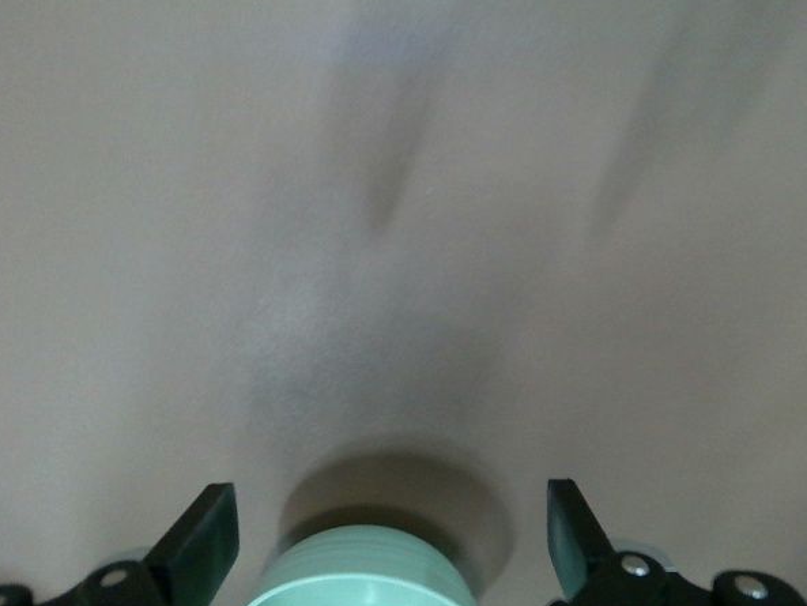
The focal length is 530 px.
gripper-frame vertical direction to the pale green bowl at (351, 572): Down.
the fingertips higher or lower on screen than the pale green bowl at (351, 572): Higher.
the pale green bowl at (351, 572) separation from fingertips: 10.4 centimetres.
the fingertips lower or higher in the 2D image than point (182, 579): Higher.
